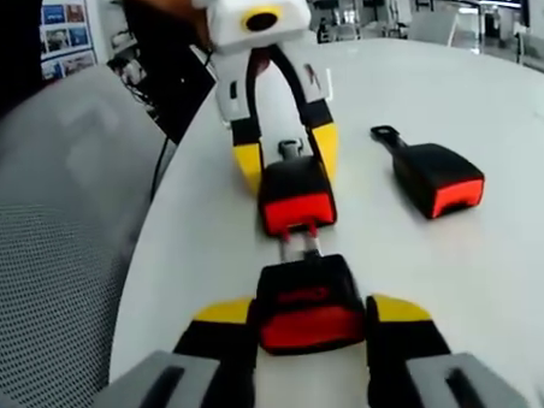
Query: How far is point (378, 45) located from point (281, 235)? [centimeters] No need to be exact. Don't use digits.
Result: one hundred twenty-six centimetres
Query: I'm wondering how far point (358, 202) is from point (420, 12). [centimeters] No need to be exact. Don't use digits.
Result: one hundred eighty-nine centimetres
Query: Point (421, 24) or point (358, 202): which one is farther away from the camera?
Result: point (421, 24)
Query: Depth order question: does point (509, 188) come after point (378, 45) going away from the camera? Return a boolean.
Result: false
